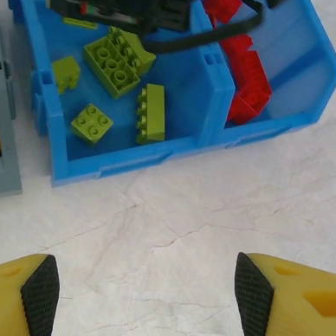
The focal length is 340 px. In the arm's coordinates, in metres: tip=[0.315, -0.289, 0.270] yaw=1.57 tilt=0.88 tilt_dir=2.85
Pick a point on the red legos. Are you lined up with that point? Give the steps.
Red legos: at (249, 81)
Going straight down, the gripper lands at: (55, 276)
Gap right in the picture ≈ 0.207 m
Gap up in the picture ≈ 0.219 m
Picture right, in the arm's axes = (cos(yaw), sin(yaw)) = (cos(1.57), sin(1.57)) = (0.001, 1.000)
Picture up, in the arm's axes = (-sin(yaw), cos(yaw)) = (-1.000, 0.001)
Move = gap right * picture right + gap up * picture up = 0.207 * (0.001, 1.000) + 0.219 * (-1.000, 0.001) = (-0.219, 0.207) m
Goal = tip + move = (0.315, -0.289) + (-0.219, 0.207) = (0.096, -0.082) m
Length of the move = sqrt((-0.219)^2 + 0.207^2) = 0.301 m
Lined up (within 0.02 m)? 0.301 >= 0.02, so no
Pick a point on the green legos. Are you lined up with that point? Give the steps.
Green legos: at (119, 63)
Going straight down, the gripper lands at: (55, 276)
Gap right in the picture ≈ 0.046 m
Gap up in the picture ≈ 0.217 m
Picture right, in the arm's axes = (cos(yaw), sin(yaw)) = (cos(1.57), sin(1.57)) = (0.001, 1.000)
Picture up, in the arm's axes = (-sin(yaw), cos(yaw)) = (-1.000, 0.001)
Move = gap right * picture right + gap up * picture up = 0.046 * (0.001, 1.000) + 0.217 * (-1.000, 0.001) = (-0.217, 0.046) m
Goal = tip + move = (0.315, -0.289) + (-0.217, 0.046) = (0.098, -0.243) m
Length of the move = sqrt((-0.217)^2 + 0.046^2) = 0.222 m
Lined up (within 0.02 m)? 0.222 >= 0.02, so no
